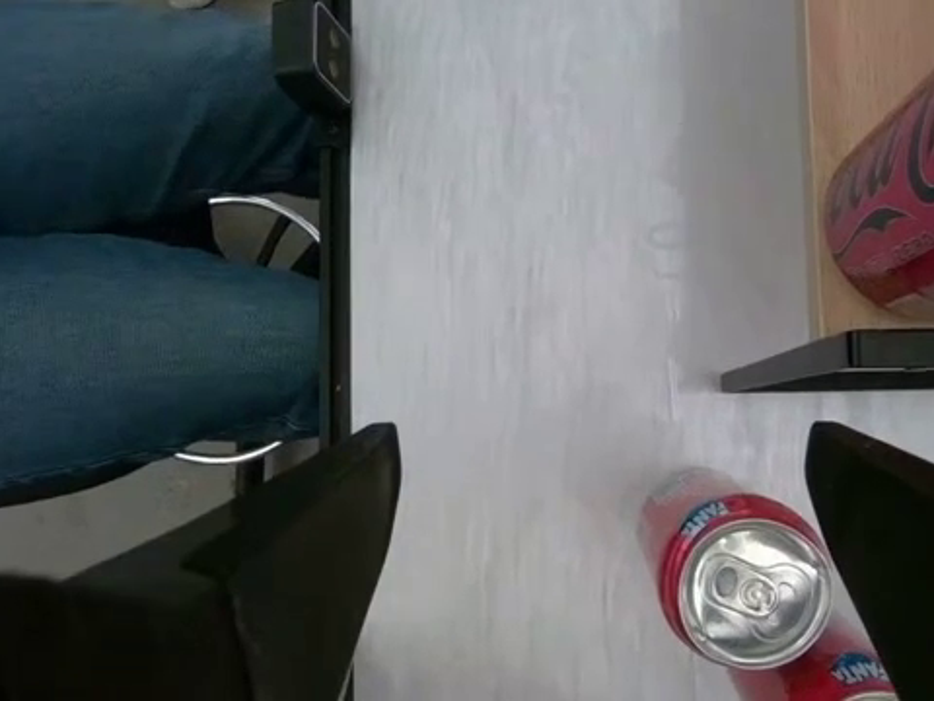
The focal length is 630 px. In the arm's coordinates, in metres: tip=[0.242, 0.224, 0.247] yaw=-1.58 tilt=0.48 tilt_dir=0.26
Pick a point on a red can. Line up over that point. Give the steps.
Red can: at (835, 672)
Going straight down, the gripper lands at: (630, 431)
Offset right in the picture ≈ 0.075 m
Offset up in the picture ≈ -0.084 m
Picture right, in the arm's axes = (cos(yaw), sin(yaw)) = (cos(-1.58), sin(-1.58)) = (-0.009, -1.000)
Picture up, in the arm's axes = (-sin(yaw), cos(yaw)) = (1.000, -0.009)
Move = offset right × picture right + offset up × picture up = 0.075 × (-0.009, -1.000) + (-0.084) × (1.000, -0.009) = (-0.085, -0.074) m
Target = tip + move = (0.242, 0.224) + (-0.085, -0.074) = (0.157, 0.150) m
Distance to move = √((-0.085)² + (-0.074)²) = 0.113 m
Lined up to begin with (within 0.02 m)? 0.113 ≥ 0.02, so no
